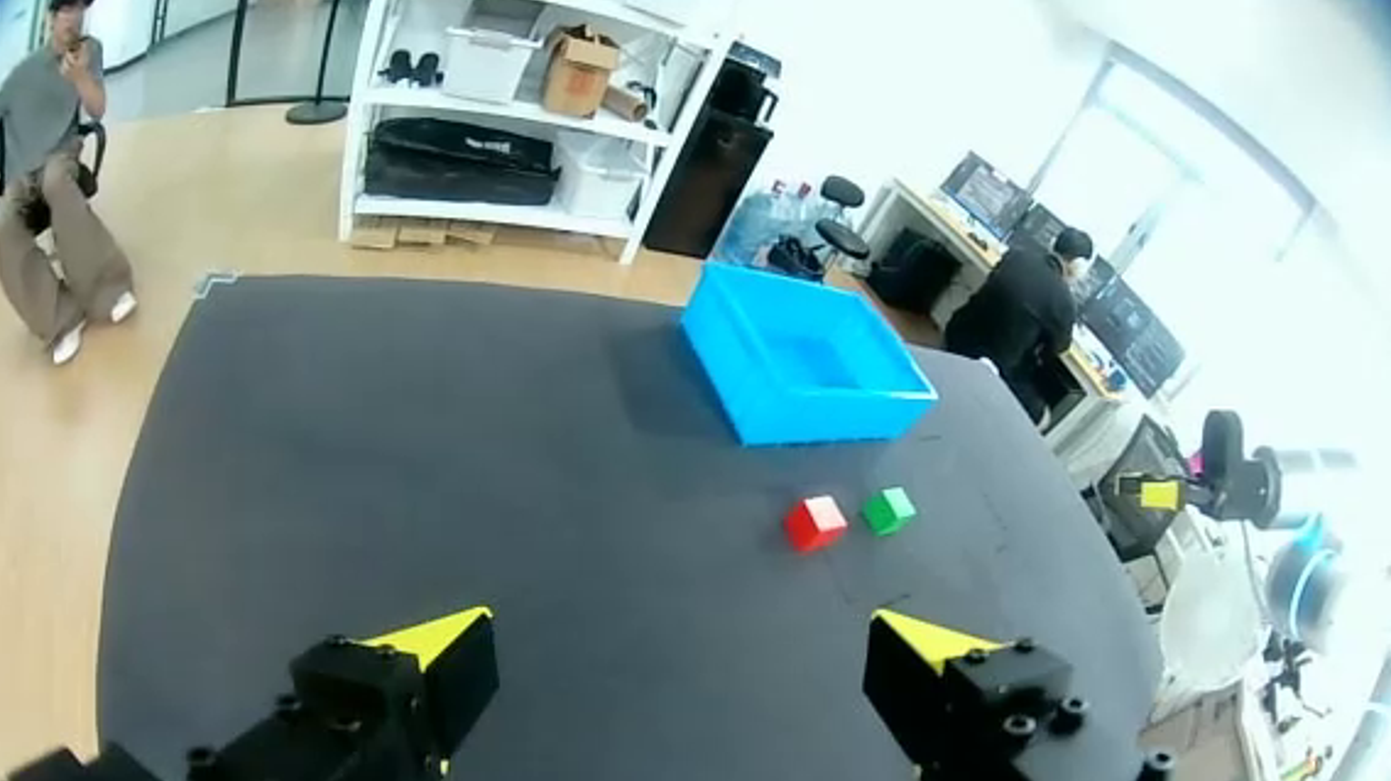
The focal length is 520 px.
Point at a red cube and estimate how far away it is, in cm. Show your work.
Pixel: (816, 522)
Endpoints: (789, 539), (838, 506)
Size in pixels = sqrt((838 - 789)^2 + (539 - 506)^2) = 59 px
Physical size: about 4.4 cm
Depth = focal length * physical size / size in pixels = 520 * 4.4 / 59 = 38.8 cm
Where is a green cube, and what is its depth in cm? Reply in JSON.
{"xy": [887, 510], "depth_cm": 40.9}
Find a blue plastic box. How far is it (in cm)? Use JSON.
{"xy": [806, 368], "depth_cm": 54.0}
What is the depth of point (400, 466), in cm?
27.5
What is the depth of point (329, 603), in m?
0.20
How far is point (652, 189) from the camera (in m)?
1.78
